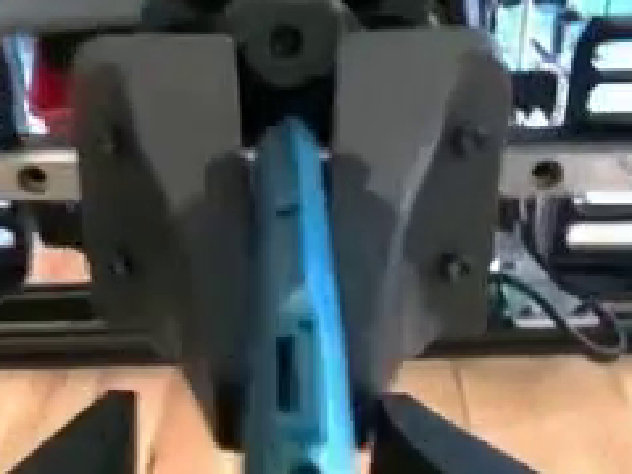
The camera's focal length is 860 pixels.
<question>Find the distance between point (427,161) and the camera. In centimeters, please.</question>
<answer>14.6 centimeters</answer>
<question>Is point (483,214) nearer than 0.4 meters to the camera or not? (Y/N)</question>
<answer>Y</answer>
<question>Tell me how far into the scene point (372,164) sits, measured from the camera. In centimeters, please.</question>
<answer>14.0 centimeters</answer>
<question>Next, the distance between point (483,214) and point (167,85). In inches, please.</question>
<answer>2.4 inches</answer>
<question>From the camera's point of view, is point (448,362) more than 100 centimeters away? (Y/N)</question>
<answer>N</answer>
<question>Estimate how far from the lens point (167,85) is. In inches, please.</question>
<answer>5.7 inches</answer>
